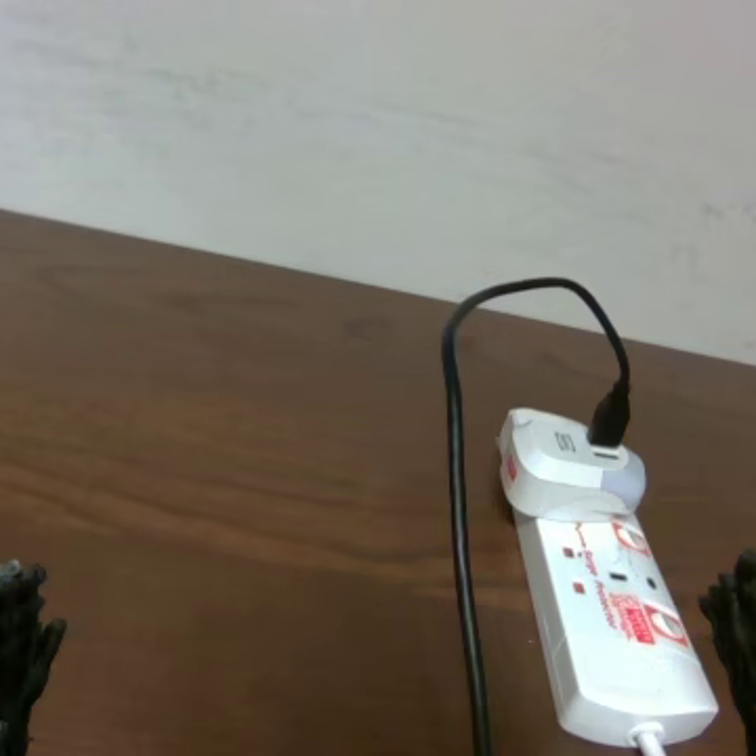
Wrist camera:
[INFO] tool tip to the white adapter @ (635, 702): 21.6 cm
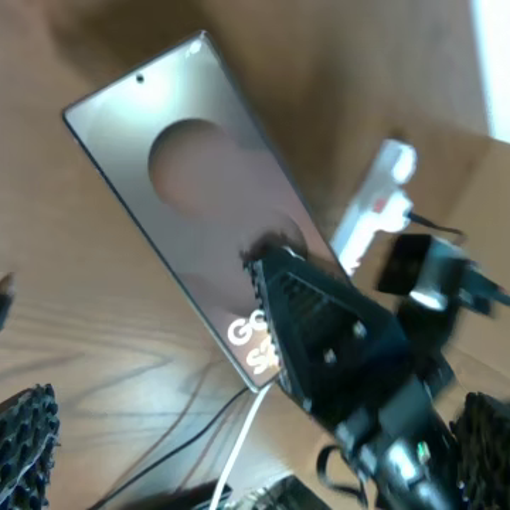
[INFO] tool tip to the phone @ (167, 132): 14.8 cm
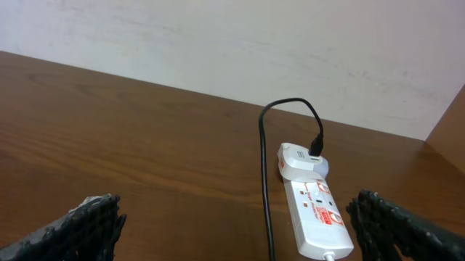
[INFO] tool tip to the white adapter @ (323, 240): 22.0 cm
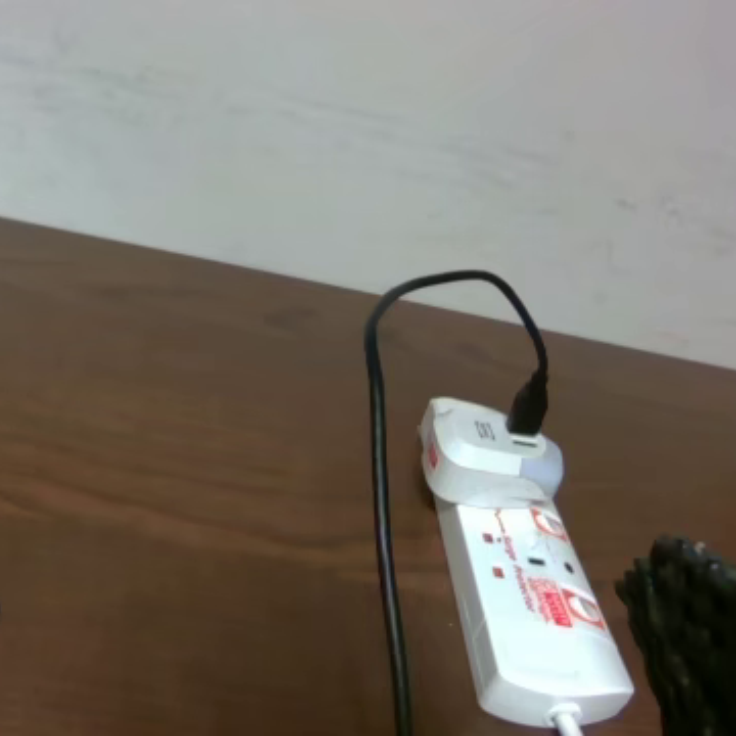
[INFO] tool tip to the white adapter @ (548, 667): 22.0 cm
